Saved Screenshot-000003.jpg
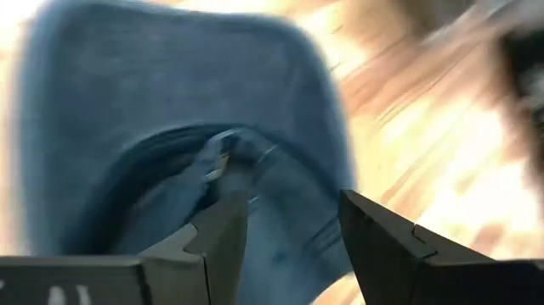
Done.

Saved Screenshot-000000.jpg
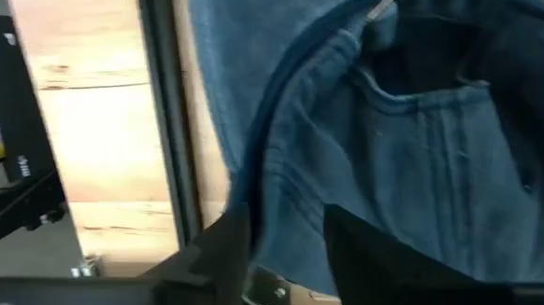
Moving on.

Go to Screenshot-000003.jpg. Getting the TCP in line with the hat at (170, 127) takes 7 centimeters left and 1 centimeter up.
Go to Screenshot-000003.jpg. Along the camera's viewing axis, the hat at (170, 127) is 17 centimeters out.
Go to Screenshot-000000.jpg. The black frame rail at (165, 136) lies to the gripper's left.
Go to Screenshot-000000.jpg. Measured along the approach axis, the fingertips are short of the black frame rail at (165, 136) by 15 centimeters.
